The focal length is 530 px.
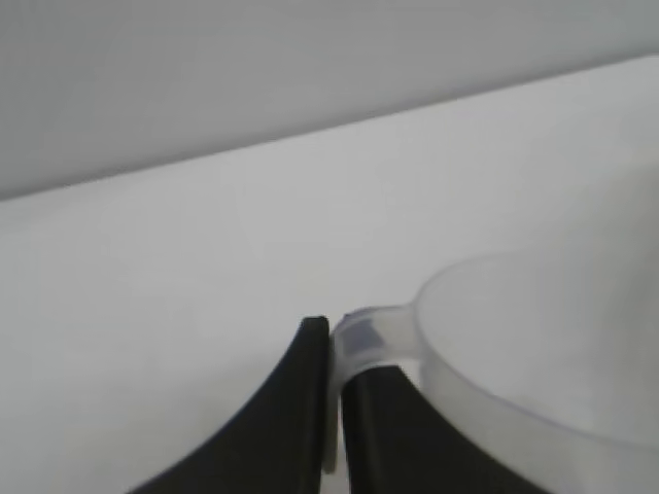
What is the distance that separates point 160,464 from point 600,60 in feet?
1.351

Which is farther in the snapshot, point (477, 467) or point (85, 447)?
point (85, 447)

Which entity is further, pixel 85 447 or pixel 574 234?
pixel 574 234

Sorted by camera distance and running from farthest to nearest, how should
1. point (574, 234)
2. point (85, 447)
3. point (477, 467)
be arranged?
point (574, 234) > point (85, 447) > point (477, 467)

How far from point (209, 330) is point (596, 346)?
0.542 ft

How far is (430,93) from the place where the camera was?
39.1cm

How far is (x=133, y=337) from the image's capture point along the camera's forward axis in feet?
0.774

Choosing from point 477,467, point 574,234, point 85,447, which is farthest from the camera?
point 574,234

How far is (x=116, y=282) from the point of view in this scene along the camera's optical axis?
0.265 m

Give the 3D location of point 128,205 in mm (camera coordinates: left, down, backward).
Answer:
(124, -17, -318)

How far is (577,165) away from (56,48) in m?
0.302

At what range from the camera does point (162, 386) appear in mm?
214

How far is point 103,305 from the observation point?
25.4cm

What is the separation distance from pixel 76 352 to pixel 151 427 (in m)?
0.058

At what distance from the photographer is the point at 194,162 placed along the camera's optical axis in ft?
1.160

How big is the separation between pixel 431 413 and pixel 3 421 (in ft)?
0.647

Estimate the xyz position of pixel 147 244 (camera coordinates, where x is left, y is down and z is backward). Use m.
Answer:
(0.101, 0.006, -0.287)

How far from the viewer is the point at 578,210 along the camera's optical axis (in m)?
0.283

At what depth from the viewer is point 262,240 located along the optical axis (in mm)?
283

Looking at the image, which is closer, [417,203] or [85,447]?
[85,447]

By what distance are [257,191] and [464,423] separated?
17.8 centimetres

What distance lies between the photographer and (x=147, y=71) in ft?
1.034

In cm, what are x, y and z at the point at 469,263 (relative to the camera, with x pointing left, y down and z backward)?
(-6.5, 1.5, -26.2)
